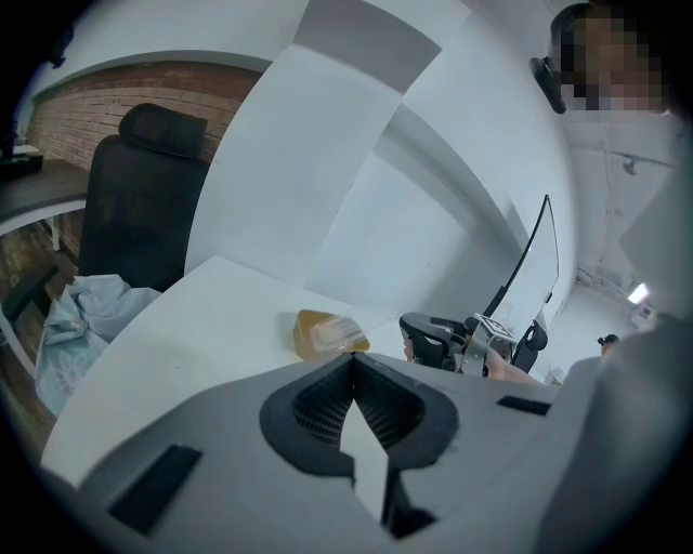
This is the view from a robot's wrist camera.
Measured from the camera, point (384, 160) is fifty-seven centimetres away.
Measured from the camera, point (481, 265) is eighty-nine centimetres away.
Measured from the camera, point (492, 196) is fifty-six centimetres away.
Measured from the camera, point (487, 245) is eighty-four centimetres away.
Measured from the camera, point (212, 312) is twenty-five centimetres away.
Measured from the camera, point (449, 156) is fifty centimetres away.
